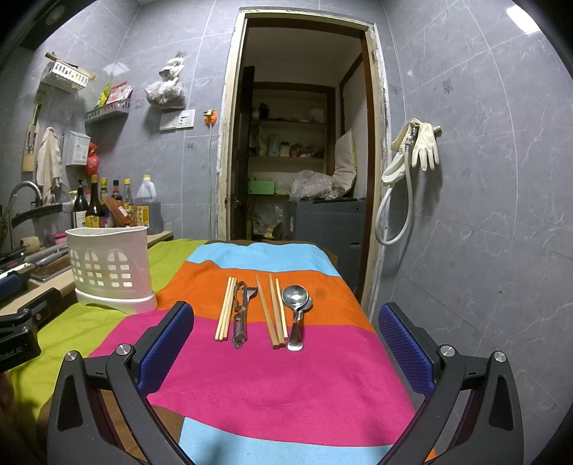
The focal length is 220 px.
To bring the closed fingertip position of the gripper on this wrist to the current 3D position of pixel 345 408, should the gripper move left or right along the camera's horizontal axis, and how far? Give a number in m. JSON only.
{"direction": "right", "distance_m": 0.052}

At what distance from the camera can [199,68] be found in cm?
74.7

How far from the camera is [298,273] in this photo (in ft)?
1.52

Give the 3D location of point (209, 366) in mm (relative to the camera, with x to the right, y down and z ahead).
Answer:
(-80, 136, 198)

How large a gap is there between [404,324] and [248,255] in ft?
1.59

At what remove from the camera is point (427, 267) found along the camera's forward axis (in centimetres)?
74.5

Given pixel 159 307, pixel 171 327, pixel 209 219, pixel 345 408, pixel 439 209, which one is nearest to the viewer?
pixel 171 327

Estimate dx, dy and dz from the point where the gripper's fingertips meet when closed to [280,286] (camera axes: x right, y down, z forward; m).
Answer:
(-0.007, 0.054, 0.283)

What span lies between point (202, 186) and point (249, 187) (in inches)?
45.73

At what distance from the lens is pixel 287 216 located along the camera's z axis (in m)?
1.54

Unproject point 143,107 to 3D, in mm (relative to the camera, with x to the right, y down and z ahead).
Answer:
(-683, -638, 761)

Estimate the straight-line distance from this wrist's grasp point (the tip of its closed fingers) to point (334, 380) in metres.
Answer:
0.13

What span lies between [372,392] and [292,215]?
1245 millimetres

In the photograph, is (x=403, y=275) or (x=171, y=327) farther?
(x=403, y=275)

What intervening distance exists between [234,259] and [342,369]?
383 millimetres

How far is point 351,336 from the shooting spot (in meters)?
0.26

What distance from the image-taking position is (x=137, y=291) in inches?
10.92

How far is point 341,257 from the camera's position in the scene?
4.527ft

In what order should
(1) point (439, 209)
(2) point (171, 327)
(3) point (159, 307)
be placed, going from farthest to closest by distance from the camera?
(1) point (439, 209)
(3) point (159, 307)
(2) point (171, 327)

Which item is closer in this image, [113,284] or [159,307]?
[113,284]

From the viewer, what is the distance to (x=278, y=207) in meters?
2.15

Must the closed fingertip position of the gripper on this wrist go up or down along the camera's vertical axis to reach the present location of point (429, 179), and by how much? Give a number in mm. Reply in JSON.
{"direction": "up", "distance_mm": 280}

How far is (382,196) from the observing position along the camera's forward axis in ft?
3.04

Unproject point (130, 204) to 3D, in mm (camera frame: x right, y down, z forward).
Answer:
(-713, -159, 835)

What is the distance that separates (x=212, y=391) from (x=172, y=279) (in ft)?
0.96

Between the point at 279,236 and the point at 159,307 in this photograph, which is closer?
the point at 159,307

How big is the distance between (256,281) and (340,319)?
0.19 metres
